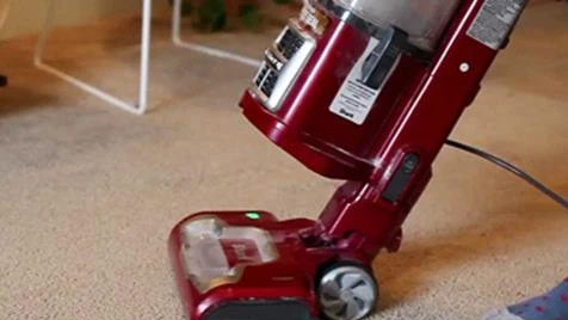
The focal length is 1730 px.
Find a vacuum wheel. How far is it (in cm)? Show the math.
Position in the image: (346, 293)
Edges: (318, 299), (376, 287)
Size in the image = sqrt((376 - 318)^2 + (299 - 287)^2) = 59 px
True size: about 7.2 cm
Depth = focal length * true size / size in the image = 1730 * 7.2 / 59 = 211.1 cm
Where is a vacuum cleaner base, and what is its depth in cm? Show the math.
Position in the image: (264, 278)
Edges: (173, 264), (376, 295)
Size in the image = sqrt((376 - 173)^2 + (295 - 264)^2) = 205 px
True size: about 24.6 cm
Depth = focal length * true size / size in the image = 1730 * 24.6 / 205 = 207.6 cm
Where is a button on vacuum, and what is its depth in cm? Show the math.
Position in the image: (401, 177)
Edges: (387, 200), (415, 154)
Size in the image = sqrt((415 - 387)^2 + (200 - 154)^2) = 54 px
True size: about 6.4 cm
Depth = focal length * true size / size in the image = 1730 * 6.4 / 54 = 205.0 cm
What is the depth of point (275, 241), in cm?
212.8
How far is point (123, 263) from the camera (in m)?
2.251
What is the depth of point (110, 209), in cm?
243.1
